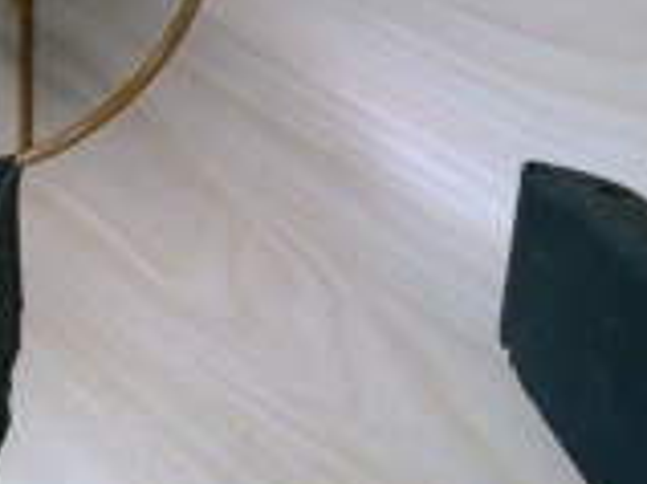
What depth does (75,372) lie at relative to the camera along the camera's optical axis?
0.264m

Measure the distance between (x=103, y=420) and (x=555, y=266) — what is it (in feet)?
0.613

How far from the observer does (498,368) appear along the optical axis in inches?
9.17

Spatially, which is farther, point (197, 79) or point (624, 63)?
point (197, 79)

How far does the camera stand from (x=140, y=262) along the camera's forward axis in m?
0.275

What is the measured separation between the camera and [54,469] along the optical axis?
0.828 feet

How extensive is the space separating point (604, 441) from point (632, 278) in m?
0.017

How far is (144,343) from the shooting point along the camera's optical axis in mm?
262

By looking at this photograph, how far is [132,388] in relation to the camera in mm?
257

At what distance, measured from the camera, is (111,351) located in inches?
10.39

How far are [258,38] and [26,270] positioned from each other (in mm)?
112

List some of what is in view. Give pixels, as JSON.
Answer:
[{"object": "thin yellow wire ring stand", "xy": [132, 54]}]

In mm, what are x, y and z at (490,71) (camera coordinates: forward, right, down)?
(270, 48, -51)

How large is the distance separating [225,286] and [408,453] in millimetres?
71

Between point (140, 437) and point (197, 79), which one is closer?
point (140, 437)

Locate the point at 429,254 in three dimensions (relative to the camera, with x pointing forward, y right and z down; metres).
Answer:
(0.250, 0.028, 0.003)

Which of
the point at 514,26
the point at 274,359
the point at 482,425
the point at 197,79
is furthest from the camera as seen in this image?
the point at 197,79

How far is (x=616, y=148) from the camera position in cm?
24.9
